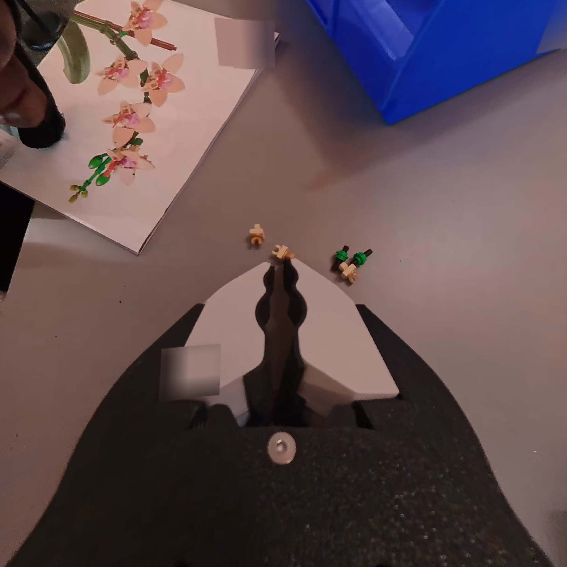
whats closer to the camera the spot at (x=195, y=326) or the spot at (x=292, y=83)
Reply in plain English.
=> Looks like the spot at (x=195, y=326).
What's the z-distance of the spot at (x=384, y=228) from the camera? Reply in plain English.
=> I'd estimate 14.8 cm.
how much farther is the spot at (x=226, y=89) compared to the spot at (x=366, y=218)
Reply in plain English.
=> Estimated 2.9 cm.
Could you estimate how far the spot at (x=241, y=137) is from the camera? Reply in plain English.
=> Maybe 17.0 cm.
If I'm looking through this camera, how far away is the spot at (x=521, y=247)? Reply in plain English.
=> It's 13.9 cm away.
